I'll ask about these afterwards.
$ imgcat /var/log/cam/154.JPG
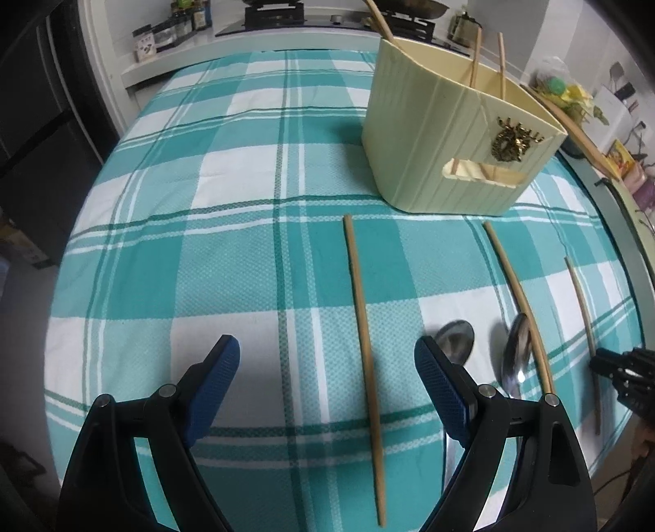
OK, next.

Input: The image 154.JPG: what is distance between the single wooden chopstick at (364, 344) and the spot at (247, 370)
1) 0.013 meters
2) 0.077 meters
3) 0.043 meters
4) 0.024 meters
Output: 2
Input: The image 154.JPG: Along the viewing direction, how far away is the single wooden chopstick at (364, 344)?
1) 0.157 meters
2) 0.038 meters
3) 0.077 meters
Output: 1
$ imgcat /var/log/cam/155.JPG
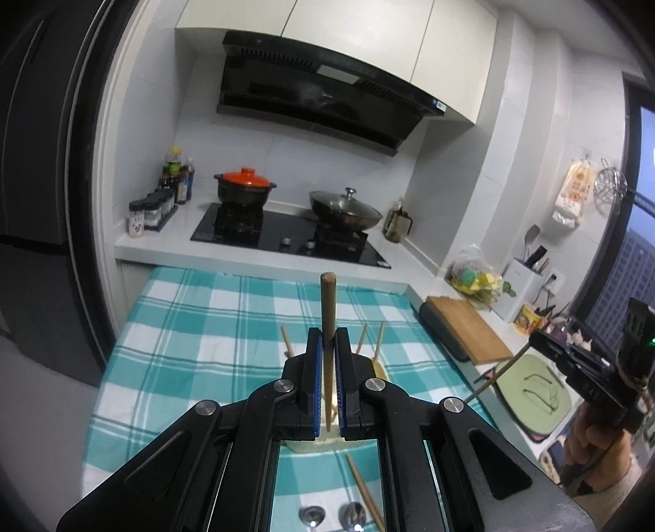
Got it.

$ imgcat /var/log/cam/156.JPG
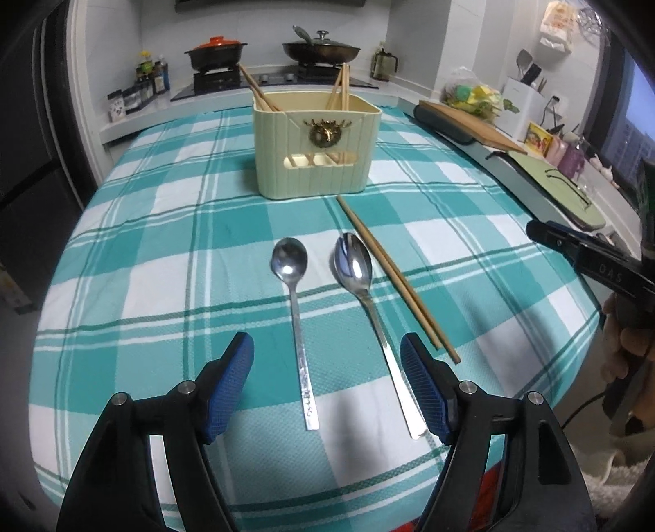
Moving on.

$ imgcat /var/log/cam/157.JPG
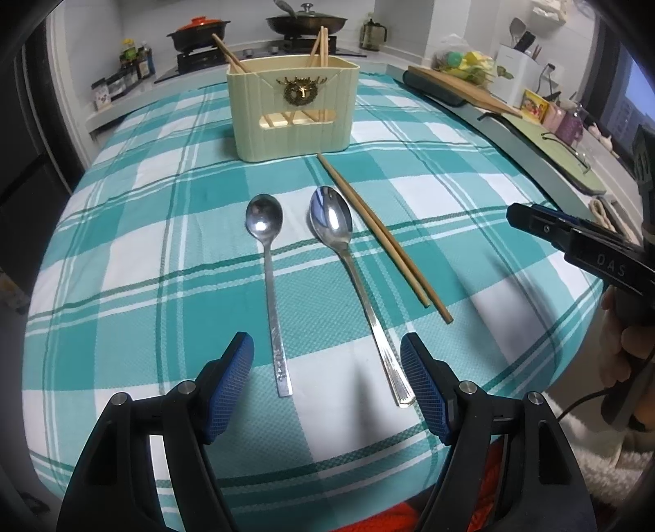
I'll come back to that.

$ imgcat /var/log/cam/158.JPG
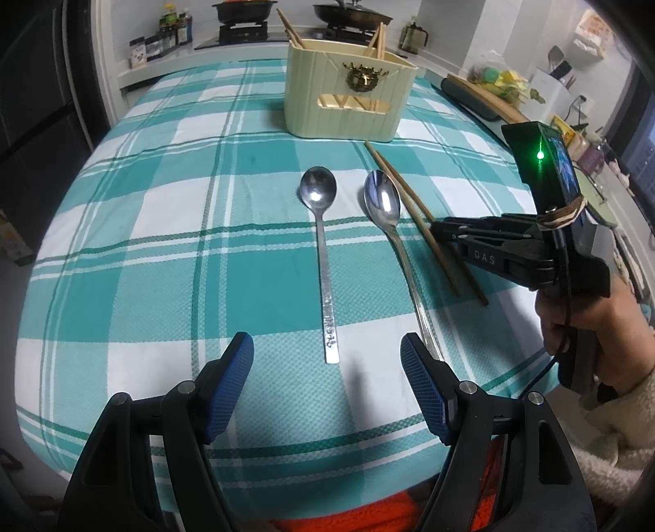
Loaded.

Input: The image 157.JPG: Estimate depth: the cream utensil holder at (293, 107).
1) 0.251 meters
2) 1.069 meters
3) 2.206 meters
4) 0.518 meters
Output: 1
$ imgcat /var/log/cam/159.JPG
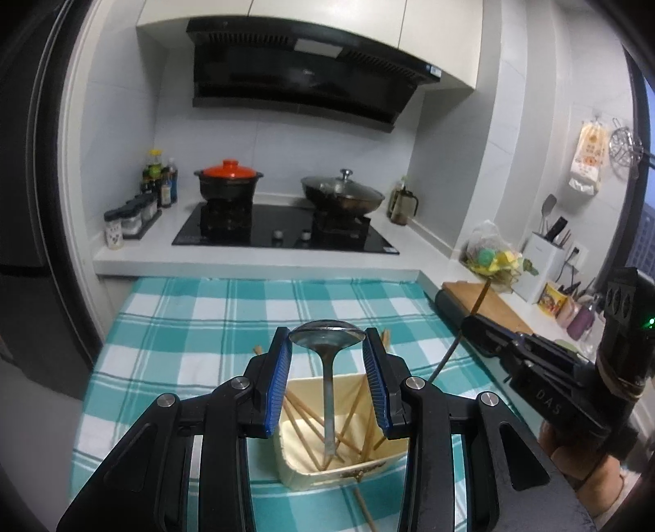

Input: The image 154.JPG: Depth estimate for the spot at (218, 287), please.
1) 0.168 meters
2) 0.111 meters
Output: 1
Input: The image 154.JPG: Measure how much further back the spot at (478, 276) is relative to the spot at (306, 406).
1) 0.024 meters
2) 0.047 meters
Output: 2
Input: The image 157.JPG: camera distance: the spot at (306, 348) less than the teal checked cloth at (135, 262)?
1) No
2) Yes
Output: 2
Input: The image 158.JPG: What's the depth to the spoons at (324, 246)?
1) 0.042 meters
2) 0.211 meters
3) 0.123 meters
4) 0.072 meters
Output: 2
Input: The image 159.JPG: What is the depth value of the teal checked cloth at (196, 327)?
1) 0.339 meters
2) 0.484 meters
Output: 2
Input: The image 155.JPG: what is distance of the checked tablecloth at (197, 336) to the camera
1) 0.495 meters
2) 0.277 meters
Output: 1
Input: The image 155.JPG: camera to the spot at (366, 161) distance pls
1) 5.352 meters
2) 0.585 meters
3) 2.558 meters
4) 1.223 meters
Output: 4
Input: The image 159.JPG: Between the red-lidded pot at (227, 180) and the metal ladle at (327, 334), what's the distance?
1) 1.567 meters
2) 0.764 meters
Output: 2
